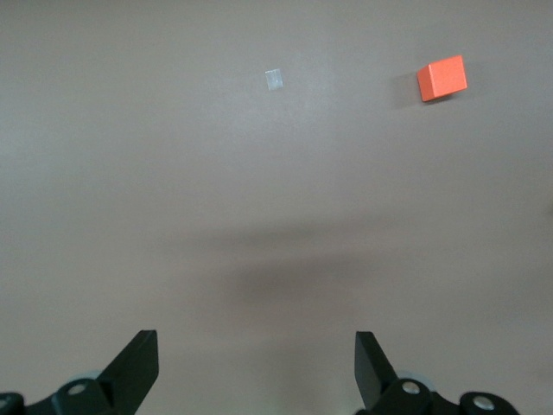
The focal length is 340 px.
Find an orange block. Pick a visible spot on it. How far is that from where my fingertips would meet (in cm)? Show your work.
Where the fingertips would meet: at (258, 337), depth ≈ 16.4 cm
Orange block: at (442, 78), depth ≈ 49.6 cm
Ahead = object depth - fingertip depth = 49.6 - 16.4 = 33.2 cm
Right of the fingertips ≈ 25.4 cm
Down from the fingertips ≈ -26.1 cm
Straight-line distance = sqrt(ahead^2 + right^2 + down^2) = sqrt(33.2^2 + 25.4^2 + (-26.1)^2) = 49.3 cm
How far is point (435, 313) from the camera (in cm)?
60.3
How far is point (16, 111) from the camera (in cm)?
56.6
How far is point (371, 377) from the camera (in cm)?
12.3
